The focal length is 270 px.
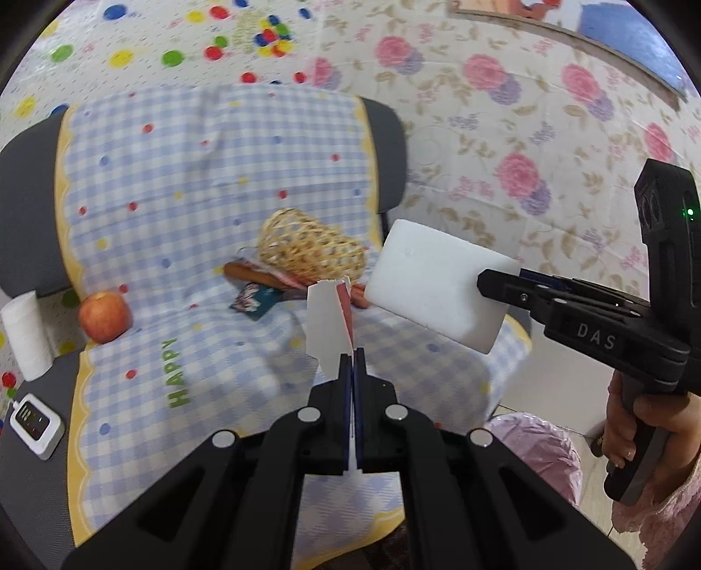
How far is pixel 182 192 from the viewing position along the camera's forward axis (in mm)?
309

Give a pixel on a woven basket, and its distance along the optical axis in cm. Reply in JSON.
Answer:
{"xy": [309, 250], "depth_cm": 32.6}

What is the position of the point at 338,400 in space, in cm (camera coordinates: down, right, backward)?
(3.5, -0.4, -8.7)

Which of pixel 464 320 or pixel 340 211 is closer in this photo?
pixel 464 320

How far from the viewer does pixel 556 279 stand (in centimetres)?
15.0

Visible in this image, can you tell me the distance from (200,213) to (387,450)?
1.299ft

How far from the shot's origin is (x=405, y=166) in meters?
0.568

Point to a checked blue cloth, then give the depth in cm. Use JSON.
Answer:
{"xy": [197, 197], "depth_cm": 33.1}

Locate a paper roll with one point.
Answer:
(26,336)

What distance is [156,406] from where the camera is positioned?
19.3 cm

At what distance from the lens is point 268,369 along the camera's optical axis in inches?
9.62

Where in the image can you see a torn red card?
(330, 327)

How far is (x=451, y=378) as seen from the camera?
26.3 cm

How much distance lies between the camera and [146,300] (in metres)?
0.330

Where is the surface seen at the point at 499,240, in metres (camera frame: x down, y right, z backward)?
(-0.140, 0.377, -0.595)

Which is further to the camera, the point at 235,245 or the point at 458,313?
the point at 235,245

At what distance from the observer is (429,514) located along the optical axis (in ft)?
0.130

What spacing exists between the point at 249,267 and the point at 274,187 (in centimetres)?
14.6

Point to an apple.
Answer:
(105, 316)

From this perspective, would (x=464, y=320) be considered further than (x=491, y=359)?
No

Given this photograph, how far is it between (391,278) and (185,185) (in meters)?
0.320

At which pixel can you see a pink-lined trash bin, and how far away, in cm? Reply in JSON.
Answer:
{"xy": [537, 452], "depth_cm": 40.2}

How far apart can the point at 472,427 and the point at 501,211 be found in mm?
527
